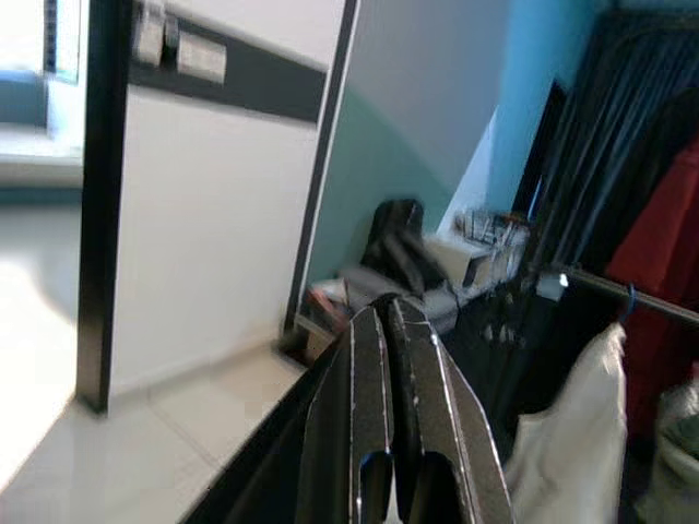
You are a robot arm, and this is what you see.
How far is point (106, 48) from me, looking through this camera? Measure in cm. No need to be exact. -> Its depth is about 101cm.
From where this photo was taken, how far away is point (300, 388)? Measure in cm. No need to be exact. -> Maybe 10cm.
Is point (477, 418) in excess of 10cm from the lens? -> No.
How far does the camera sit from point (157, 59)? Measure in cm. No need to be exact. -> Point (157, 59) sits about 108cm away.
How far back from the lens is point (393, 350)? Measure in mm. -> Roughly 86mm.
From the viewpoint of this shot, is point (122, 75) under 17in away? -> No.
